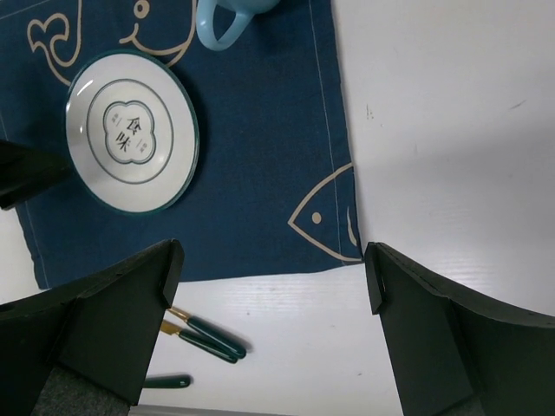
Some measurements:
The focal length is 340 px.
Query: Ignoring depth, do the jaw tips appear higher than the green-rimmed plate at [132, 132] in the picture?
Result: No.
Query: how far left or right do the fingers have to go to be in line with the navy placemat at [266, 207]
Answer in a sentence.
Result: In the left-right direction, the navy placemat is displaced from the claw by 0.015 meters left.
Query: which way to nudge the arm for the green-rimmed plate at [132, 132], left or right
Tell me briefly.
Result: Measured against the claw, the green-rimmed plate lies left.
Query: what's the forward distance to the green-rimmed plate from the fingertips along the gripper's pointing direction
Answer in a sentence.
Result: The green-rimmed plate lies ahead of the gripper tips, along the gripper axis, by 0.230 meters.
